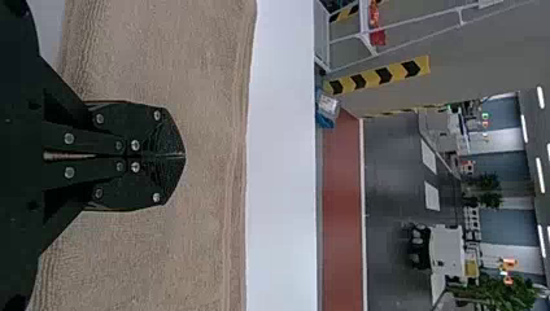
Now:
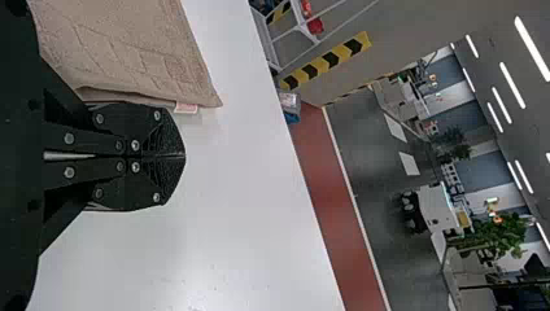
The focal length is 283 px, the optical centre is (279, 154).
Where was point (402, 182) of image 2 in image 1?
[419, 213]
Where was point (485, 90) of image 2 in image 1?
[539, 144]
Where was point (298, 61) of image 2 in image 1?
[350, 68]
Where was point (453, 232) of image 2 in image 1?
[456, 279]
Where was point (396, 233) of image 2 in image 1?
[396, 262]
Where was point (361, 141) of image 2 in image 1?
[389, 162]
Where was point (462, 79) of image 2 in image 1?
[517, 126]
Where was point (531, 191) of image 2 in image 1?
out of view
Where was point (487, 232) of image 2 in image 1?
[491, 289]
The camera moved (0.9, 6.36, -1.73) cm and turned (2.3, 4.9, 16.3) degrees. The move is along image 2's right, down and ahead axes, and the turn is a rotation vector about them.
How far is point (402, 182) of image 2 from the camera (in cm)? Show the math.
Match in image 1: (419, 213)
Lens distortion: small
Without the rotation = (419, 213) rotated by (-2.3, -4.9, -16.3) degrees = (403, 185)
Parallax in y = 185 - 182 = 3 px, too small to triangulate
Estimated depth: about 546.3 cm
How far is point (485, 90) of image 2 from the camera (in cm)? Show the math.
Match in image 1: (539, 144)
Lens distortion: small
Without the rotation = (539, 144) rotated by (-2.3, -4.9, -16.3) degrees = (486, 92)
Parallax in y = 92 - 90 = 2 px, too small to triangulate
Estimated depth: about 906.8 cm
